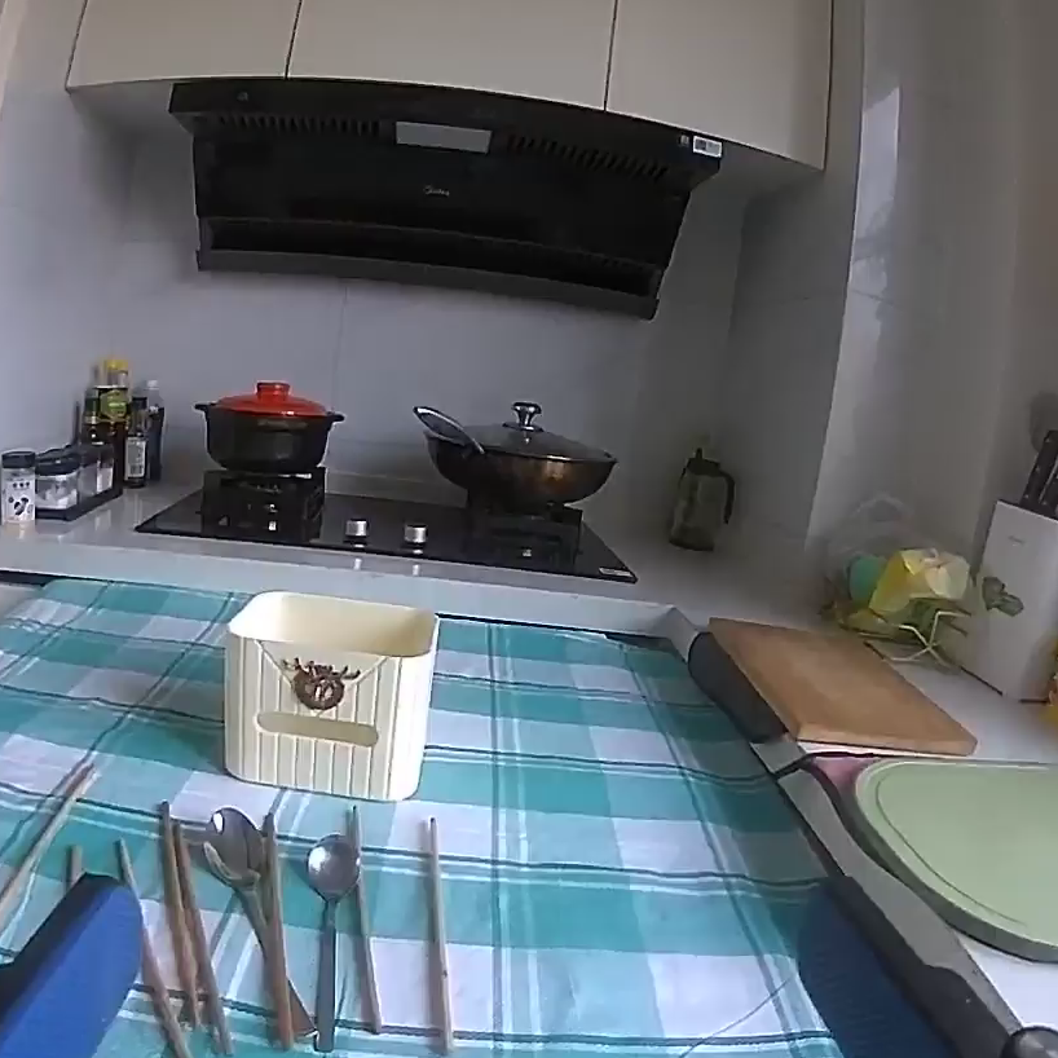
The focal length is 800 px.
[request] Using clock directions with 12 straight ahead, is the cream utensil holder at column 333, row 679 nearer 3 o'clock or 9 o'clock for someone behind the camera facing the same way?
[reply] 9 o'clock
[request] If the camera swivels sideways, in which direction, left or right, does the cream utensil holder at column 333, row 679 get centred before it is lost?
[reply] left
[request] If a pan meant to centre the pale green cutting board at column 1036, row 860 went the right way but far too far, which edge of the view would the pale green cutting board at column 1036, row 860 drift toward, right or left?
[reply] left
